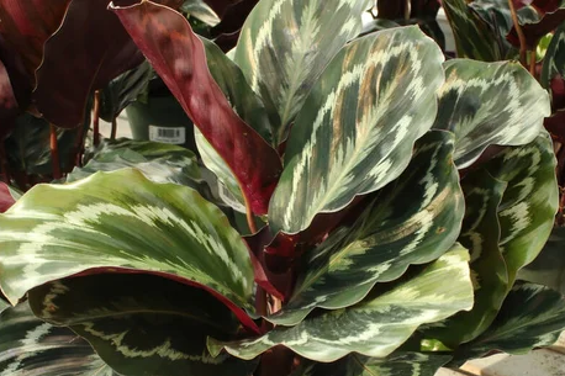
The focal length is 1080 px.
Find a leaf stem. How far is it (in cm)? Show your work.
Pixel: (54, 153)
Endpoints: (52, 123), (57, 179)
Size in pixels = sqrt((57 - 52)^2 + (179 - 123)^2) = 56 px
Real size: about 6.1 cm
Depth = focal length * real size / size in pixels = 1080 * 6.1 / 56 = 117.6 cm
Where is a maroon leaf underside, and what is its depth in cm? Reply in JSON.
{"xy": [3, 54], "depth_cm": 106.6}
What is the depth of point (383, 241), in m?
0.875
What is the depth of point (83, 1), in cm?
96.9
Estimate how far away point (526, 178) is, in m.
0.922
